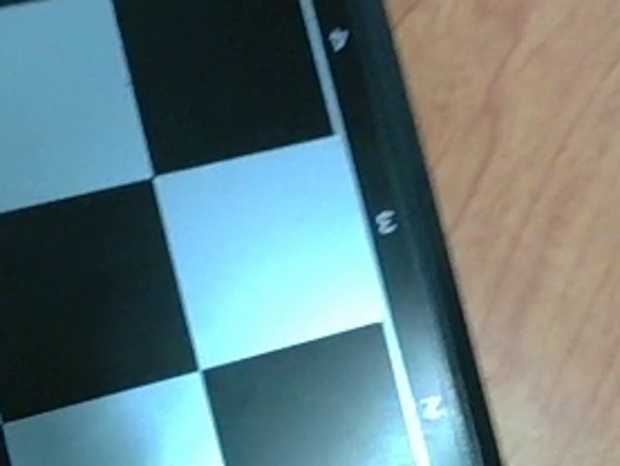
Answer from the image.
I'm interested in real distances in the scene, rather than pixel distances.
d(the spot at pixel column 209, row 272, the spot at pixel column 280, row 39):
4 cm.
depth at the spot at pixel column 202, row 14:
14 cm.
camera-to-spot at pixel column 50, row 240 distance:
13 cm.
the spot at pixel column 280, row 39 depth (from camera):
15 cm.
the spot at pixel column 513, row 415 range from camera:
17 cm.
